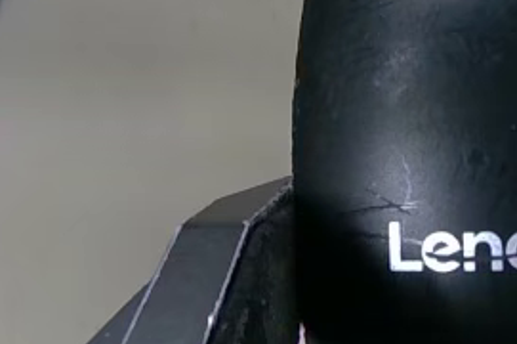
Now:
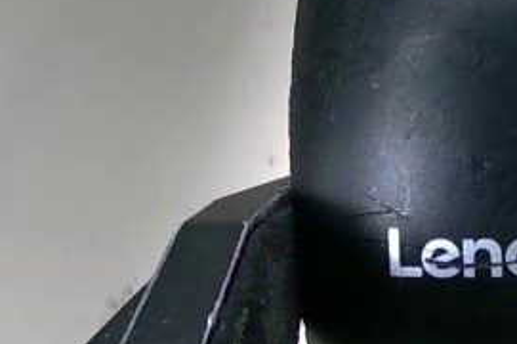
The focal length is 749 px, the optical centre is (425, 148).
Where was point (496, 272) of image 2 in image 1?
moved
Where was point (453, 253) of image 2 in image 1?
moved
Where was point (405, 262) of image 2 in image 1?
moved
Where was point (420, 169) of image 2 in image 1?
moved
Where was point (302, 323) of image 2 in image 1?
on the gripper
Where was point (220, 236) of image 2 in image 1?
on the gripper
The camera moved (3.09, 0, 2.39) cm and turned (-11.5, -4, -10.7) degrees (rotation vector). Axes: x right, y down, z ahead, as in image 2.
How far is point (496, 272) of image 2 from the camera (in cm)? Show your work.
Match in image 1: it moved, so can't triangulate
Depth: about 8.0 cm
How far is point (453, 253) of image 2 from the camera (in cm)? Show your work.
Match in image 1: it moved, so can't triangulate
Depth: about 8.0 cm
